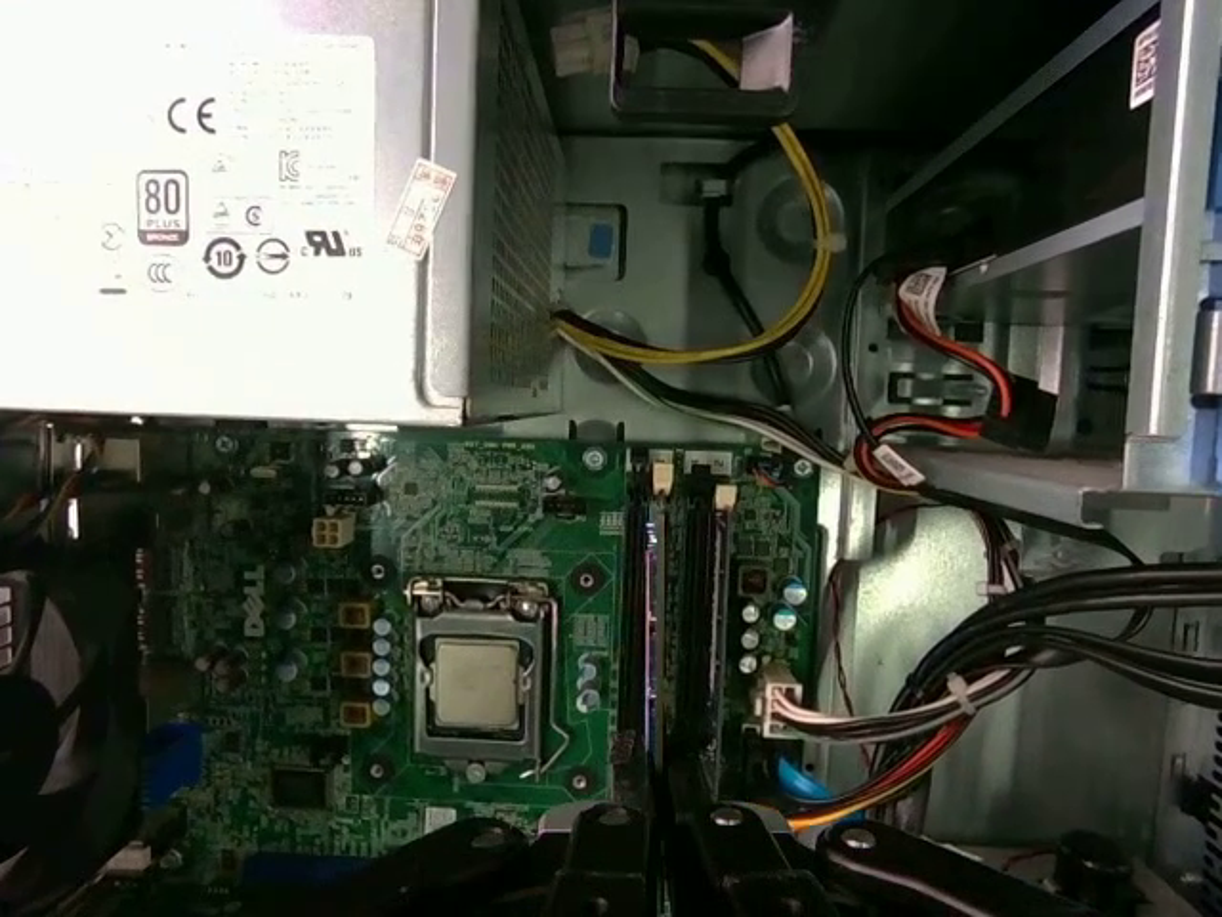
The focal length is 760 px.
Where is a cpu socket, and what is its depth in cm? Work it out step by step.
Pixel: (482, 629)
Opposite edges: (481, 579), (481, 761)
Size in the image = 761 - 579 = 182 px
Actual size ≈ 6.6 cm
Distance from the camera = focal length · actual size / size in the image = 760 · 6.6 / 182 = 27.6 cm
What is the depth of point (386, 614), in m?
0.272
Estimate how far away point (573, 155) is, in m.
0.269
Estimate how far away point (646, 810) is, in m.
0.119
